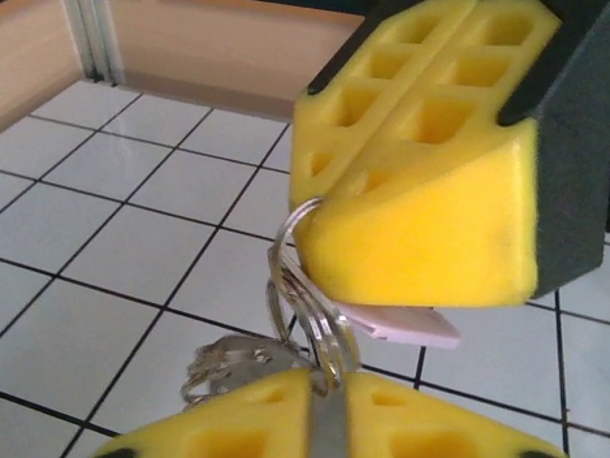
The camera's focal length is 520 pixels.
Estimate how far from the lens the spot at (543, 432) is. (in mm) ~338mm
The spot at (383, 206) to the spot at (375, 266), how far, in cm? ~1.1cm
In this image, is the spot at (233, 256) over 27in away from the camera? no
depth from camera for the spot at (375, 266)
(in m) ~0.082m
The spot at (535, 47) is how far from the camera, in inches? ~3.2in
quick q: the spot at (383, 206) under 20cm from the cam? yes
